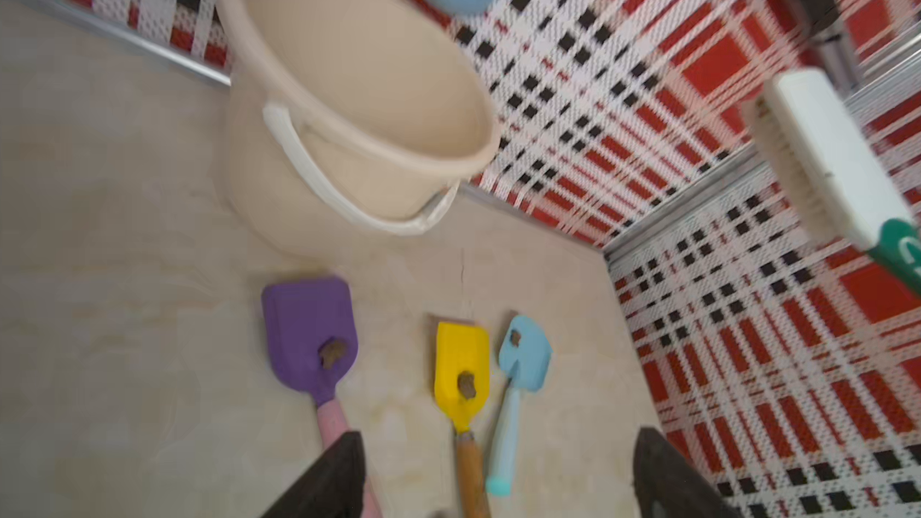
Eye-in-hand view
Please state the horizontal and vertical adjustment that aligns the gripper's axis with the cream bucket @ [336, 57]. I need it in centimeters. 15.5 to the left and 7.4 up
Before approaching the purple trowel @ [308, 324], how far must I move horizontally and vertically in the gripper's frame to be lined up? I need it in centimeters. 16.2 to the left and 11.5 down
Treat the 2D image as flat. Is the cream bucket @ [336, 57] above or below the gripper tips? above
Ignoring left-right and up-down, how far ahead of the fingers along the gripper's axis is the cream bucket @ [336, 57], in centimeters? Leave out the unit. 33.0
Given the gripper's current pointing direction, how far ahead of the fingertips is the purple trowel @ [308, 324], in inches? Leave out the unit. 7.5
